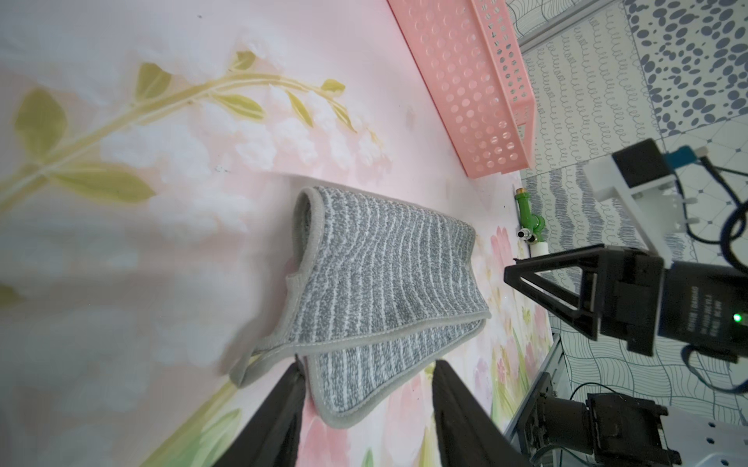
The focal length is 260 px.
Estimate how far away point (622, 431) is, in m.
0.353
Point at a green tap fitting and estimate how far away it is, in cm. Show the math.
Pixel: (533, 222)
Edges: (526, 190), (536, 241)
Size in pixels = √((536 − 526)² + (241 − 190)²) = 52 px
Physical size ≈ 10.7 cm
Depth = focal length × physical size / size in pixels = 260 × 10.7 / 52 = 53.5 cm
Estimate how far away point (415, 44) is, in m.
0.324
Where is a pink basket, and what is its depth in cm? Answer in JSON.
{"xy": [461, 39], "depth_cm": 30.2}
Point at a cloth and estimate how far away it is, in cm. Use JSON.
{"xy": [385, 304], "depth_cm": 19.3}
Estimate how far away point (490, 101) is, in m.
0.325
